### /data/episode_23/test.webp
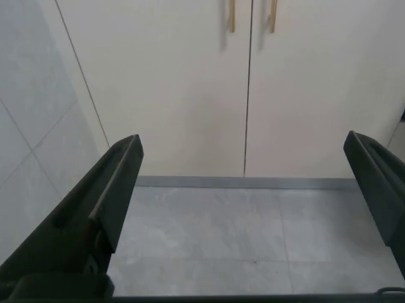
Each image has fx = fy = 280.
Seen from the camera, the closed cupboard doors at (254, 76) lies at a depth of 66.6 centimetres.
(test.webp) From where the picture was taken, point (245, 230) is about 88.8 centimetres away.
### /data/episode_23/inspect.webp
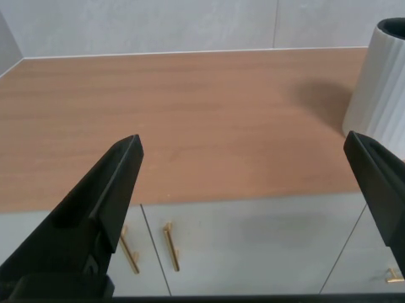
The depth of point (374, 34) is 41.2 centimetres.
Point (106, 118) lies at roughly 60.0 centimetres from the camera.
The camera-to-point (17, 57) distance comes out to 86.0 centimetres.
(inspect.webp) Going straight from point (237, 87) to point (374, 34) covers 33.2 centimetres.
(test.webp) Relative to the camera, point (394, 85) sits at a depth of 64.9 centimetres.
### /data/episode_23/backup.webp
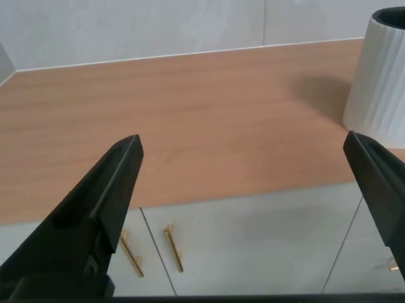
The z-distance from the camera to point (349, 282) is 77.4 centimetres.
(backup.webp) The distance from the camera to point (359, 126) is 47.0 centimetres.
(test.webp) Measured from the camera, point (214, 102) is 72.4 centimetres away.
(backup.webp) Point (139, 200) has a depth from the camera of 42.4 centimetres.
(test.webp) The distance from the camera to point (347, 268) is 77.4 centimetres.
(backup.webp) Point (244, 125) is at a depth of 55.0 centimetres.
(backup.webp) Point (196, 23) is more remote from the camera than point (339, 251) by 21.0 centimetres.
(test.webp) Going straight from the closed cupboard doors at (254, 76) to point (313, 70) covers 14.2 centimetres.
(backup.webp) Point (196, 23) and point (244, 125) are 44.6 centimetres apart.
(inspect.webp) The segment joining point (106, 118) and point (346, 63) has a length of 68.9 centimetres.
